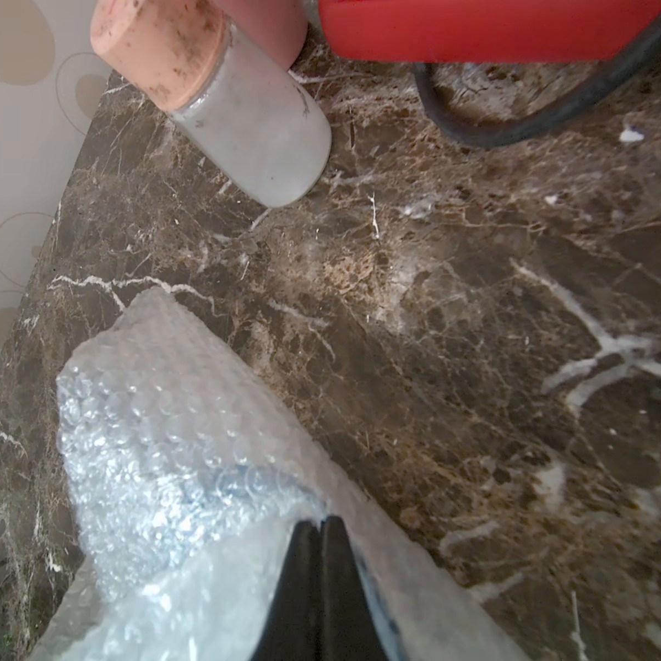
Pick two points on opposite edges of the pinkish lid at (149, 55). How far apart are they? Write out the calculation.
Actual size ≈ 4.8 cm
Opposite edges: (99, 55), (218, 55)
Apparent size = 218 − 99 = 119 px
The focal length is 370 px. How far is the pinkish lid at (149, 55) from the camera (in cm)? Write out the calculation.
Depth = focal length × actual size / apparent size = 370 × 4.8 / 119 = 14.9 cm
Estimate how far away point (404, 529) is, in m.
0.150
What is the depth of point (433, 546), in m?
0.143
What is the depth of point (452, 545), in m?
0.139
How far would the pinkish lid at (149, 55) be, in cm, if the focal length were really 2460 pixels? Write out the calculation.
Depth = focal length × actual size / apparent size = 2460 × 4.8 / 119 = 99.2 cm
